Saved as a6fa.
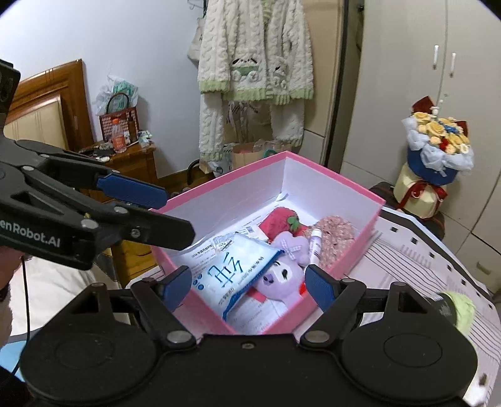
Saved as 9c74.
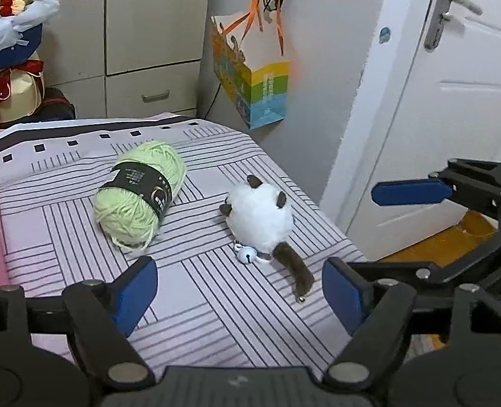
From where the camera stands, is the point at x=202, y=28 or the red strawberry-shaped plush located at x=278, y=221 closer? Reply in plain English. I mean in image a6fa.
The nearer one is the red strawberry-shaped plush located at x=278, y=221.
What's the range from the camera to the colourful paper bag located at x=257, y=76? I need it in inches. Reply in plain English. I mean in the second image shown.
The colourful paper bag located at x=257, y=76 sits about 31.9 inches away.
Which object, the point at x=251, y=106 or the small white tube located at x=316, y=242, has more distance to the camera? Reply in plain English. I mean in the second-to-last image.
The point at x=251, y=106 is deeper.
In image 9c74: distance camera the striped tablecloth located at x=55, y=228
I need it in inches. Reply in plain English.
Maybe 15.6 inches.
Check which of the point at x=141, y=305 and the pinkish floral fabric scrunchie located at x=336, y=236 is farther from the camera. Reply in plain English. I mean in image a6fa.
The pinkish floral fabric scrunchie located at x=336, y=236, I'd say.
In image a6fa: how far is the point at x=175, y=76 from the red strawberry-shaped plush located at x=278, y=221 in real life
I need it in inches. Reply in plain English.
roughly 53.3 inches
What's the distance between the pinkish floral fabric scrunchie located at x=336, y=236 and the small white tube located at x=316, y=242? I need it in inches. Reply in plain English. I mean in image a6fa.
I get 1.4 inches.
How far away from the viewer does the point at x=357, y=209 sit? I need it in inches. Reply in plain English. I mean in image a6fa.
It's about 13.8 inches away.
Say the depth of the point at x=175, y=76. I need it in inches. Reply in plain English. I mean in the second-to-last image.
Roughly 48.7 inches from the viewpoint.
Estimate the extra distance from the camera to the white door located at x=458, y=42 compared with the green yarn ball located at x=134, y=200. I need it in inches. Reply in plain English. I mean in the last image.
It's 16.3 inches deeper.
